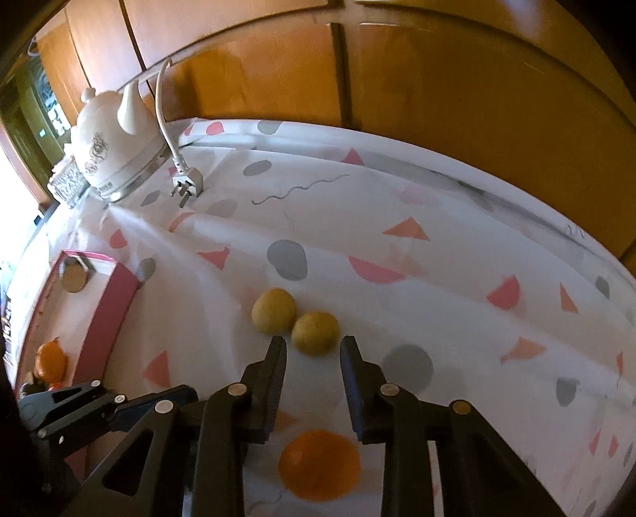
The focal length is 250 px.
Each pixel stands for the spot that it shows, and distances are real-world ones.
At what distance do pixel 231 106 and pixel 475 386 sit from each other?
0.398 meters

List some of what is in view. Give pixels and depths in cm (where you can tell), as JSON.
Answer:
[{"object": "white kettle", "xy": [115, 146]}, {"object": "orange fruit", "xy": [49, 360]}, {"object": "yellow fruit", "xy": [315, 332], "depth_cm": 12.6}, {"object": "pink-walled tray", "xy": [119, 302], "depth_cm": 15.3}]

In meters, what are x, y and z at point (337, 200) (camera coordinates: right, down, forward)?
(0.020, -0.062, 0.192)

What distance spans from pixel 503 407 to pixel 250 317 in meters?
0.176

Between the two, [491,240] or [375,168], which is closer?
[491,240]

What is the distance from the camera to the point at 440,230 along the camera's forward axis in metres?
0.168

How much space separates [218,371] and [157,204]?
0.702 ft

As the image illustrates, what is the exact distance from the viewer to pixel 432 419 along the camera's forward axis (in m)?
0.064

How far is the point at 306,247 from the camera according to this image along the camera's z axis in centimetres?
14.9

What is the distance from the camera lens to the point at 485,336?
0.113m

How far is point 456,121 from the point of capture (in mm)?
160

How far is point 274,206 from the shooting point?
0.200 meters

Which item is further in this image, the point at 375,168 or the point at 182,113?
the point at 182,113

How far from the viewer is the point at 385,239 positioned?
0.173 meters

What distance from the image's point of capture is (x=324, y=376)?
0.131 m

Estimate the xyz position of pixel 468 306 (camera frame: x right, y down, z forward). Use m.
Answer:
(0.086, 0.016, 0.115)

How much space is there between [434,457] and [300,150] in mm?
286

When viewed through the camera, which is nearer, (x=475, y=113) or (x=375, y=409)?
(x=375, y=409)
